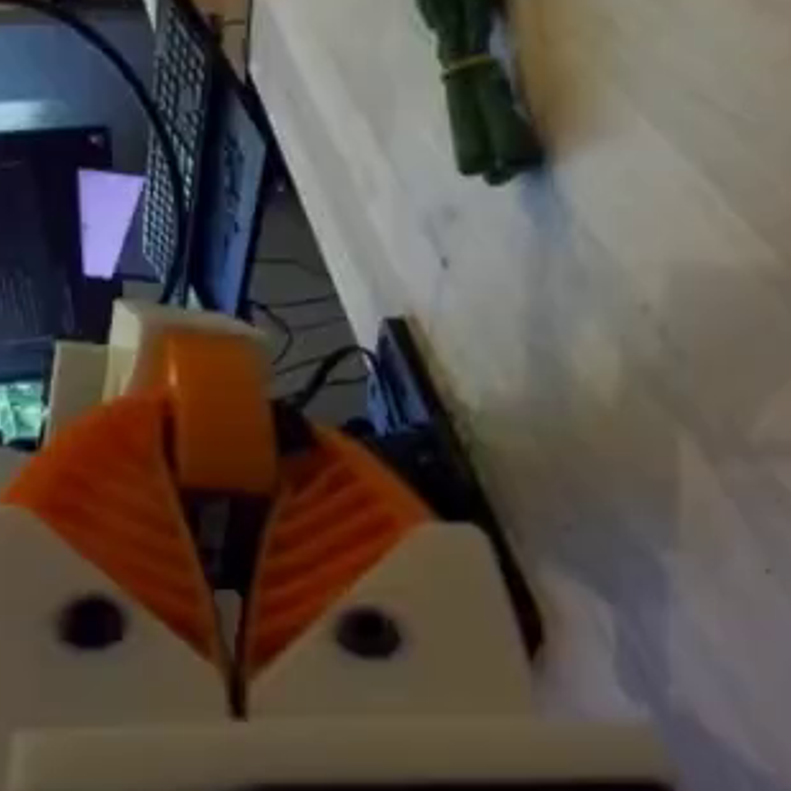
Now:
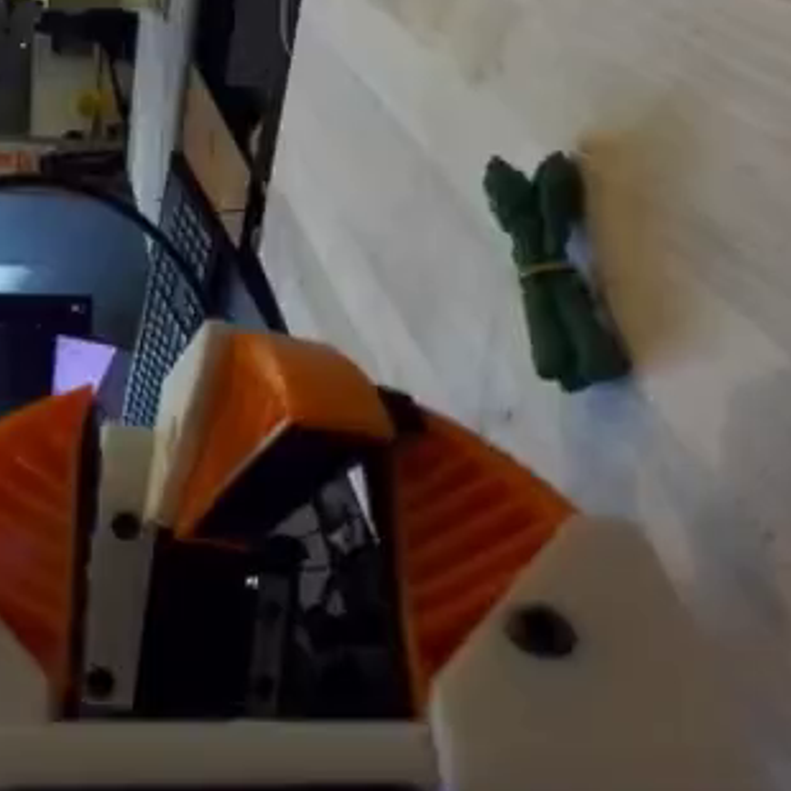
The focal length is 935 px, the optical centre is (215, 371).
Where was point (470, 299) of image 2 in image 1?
[420, 99]
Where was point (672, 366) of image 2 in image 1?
[575, 152]
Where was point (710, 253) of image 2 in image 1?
[603, 36]
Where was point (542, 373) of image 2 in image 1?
[465, 172]
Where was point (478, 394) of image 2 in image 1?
[429, 192]
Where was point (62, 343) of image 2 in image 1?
[84, 176]
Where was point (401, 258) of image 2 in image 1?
[364, 62]
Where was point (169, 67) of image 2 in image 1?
out of view
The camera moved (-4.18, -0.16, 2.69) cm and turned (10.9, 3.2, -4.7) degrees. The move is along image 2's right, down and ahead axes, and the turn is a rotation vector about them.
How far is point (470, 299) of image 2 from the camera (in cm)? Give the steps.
Match in image 1: (420, 99)
Lens distortion: small
Corrected for the turn = (420, 99) rotated by (-10.9, -3.2, 4.7) degrees = (373, 300)
Shift in x = 373 - 470 = -97 px
Pixels from centre = 373 - 215 = 158 px
Depth = (focal length * move right - pixels from centre * move ahead) / shift = (935 * (-4.18) - 158 * 2.69) / (-97) = (-3908.3 - 425.02) / (-97) = -4333.32 / (-97) = 44.7 cm
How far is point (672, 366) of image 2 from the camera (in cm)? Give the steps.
Match in image 1: (575, 152)
Lens distortion: small
Corrected for the turn = (575, 152) rotated by (-10.9, -3.2, 4.7) degrees = (518, 363)
Shift in x = 518 - 672 = -154 px
Pixels from centre = 518 - 215 = 303 px
Depth = (focal length * move right - pixels from centre * move ahead) / shift = (935 * (-4.18) - 303 * 2.69) / (-154) = (-3908.3 - 815.07) / (-154) = -4723.37 / (-154) = 30.7 cm
